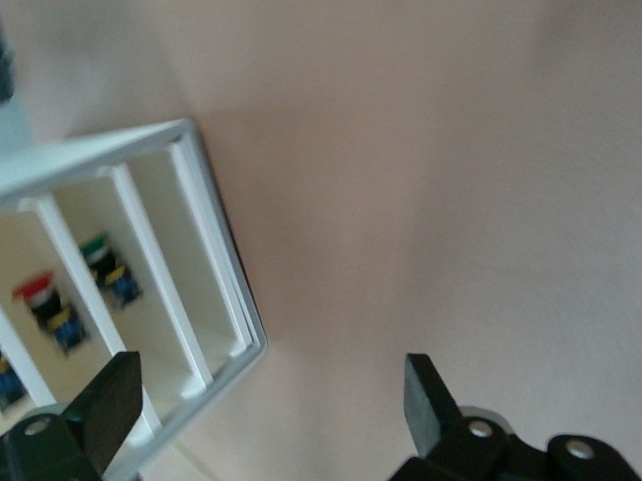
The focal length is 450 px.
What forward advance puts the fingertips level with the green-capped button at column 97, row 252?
Approximately 30.9 cm
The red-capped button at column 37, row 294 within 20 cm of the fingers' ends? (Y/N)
N
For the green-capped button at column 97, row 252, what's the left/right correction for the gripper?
20.7 cm to the left
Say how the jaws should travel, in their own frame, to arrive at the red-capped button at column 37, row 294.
24.0 cm to the left; 4.1 cm down; 25.2 cm forward
